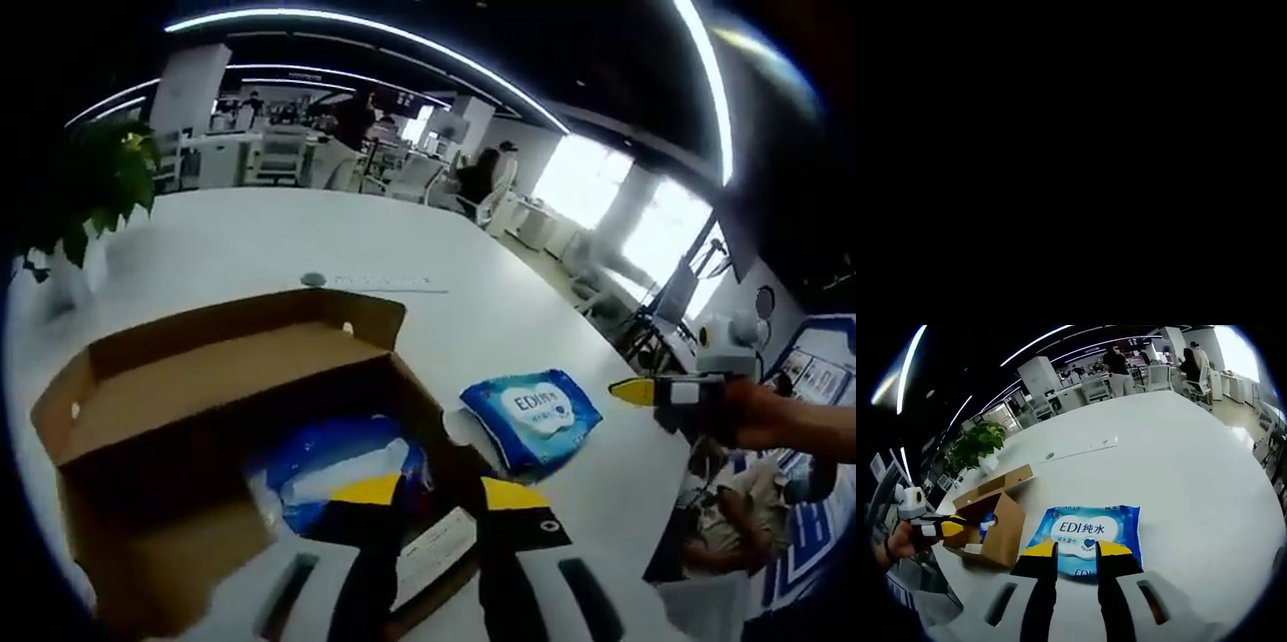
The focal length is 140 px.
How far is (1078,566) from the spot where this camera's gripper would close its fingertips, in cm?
6.9

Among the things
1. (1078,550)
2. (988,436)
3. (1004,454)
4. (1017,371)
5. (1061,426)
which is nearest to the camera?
(1078,550)

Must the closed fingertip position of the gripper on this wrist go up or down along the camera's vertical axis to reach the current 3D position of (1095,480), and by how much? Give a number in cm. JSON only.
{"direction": "up", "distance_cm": 5.5}

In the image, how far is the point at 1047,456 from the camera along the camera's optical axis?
0.519 metres

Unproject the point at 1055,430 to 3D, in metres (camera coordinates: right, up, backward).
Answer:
(-0.110, 0.270, -0.704)

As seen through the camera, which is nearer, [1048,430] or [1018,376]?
[1048,430]

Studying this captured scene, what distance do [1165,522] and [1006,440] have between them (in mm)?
1291

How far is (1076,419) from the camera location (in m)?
0.704

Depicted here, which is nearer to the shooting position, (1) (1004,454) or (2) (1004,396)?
(1) (1004,454)

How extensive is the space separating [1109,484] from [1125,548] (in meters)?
0.218

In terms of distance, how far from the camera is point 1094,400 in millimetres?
2615

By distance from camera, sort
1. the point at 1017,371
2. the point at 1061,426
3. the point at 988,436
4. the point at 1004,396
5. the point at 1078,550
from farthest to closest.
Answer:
1. the point at 1004,396
2. the point at 1017,371
3. the point at 1061,426
4. the point at 988,436
5. the point at 1078,550

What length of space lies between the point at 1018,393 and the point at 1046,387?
1300 mm

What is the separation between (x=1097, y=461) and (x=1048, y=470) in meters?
0.162

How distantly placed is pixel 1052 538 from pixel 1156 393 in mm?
925

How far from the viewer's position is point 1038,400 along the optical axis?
116.25 inches

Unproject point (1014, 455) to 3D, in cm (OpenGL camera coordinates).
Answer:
(-33.6, 14.0, -70.0)

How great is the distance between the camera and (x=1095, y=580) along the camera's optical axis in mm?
171

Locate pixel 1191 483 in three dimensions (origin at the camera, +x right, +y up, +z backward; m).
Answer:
(0.230, -0.004, -0.208)

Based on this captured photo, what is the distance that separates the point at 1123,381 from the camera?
1863 mm

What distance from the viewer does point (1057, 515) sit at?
24.7 centimetres

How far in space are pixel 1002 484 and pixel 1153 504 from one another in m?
0.468

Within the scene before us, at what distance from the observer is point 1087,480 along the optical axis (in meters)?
0.337

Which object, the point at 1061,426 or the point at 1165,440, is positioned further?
the point at 1061,426

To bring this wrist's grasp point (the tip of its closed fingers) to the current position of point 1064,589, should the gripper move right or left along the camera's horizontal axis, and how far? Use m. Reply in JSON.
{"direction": "left", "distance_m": 0.030}

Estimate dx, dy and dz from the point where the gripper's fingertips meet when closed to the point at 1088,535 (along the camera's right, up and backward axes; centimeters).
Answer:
(0.7, -2.4, -6.3)

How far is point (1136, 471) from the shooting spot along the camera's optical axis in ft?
0.953
